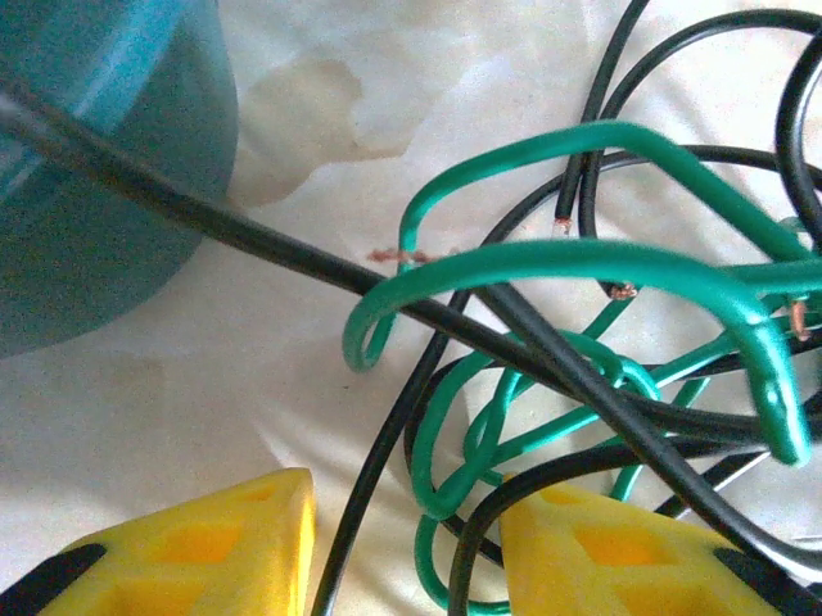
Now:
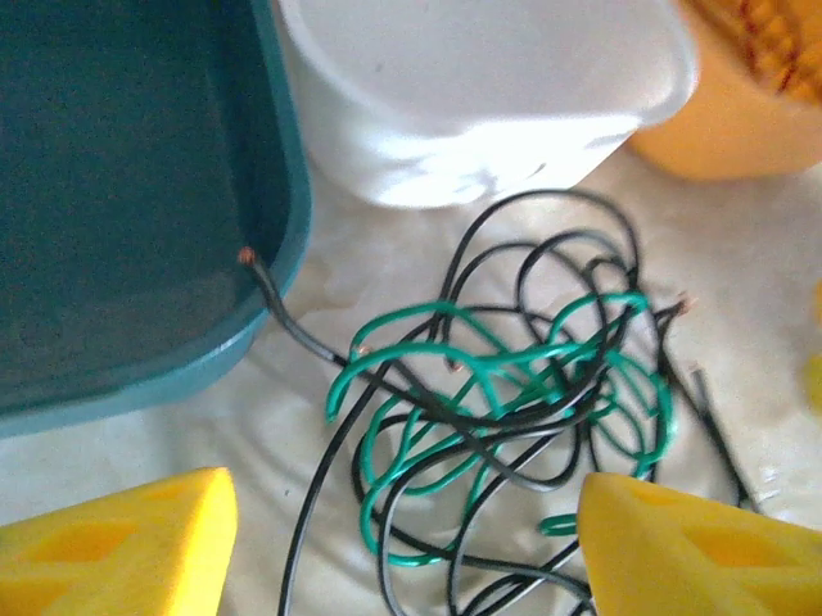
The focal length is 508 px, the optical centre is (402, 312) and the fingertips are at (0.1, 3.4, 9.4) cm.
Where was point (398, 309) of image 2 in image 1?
[492, 153]
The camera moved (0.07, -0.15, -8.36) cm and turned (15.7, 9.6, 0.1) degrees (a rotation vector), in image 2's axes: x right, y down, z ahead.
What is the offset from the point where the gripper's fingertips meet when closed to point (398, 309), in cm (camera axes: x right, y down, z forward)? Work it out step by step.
Same point in image 1: (492, 153)
Lens distortion: small
Corrected for the turn = (492, 153) rotated by (-15.7, -9.6, -0.1) degrees = (403, 299)
Shift in y = 299 − 309 = -10 px
Pixels from centre = 299 − 312 = -13 px
Depth = (focal length × move down − pixels from centre × move ahead) / shift = (508 × (-0.15) − (-13) × (-8.36)) / (-10) = (-76.2 − 108.68) / (-10) = -184.88 / (-10) = 18.5 cm
Right of the camera = (x − centre x) × depth / focal length = (398 − 402) × 18.5 / 508 = -0.1 cm
Down from the camera = (y − centre y) × depth / focal length = (309 − 312) × 18.5 / 508 = -0.1 cm
Offset = (right, down, depth) − fingertips = (-0.1, -0.1, 18.5) − (0.1, 3.4, 9.4) = (-0.2, -3.5, 9.1) cm
Between the fingers? no
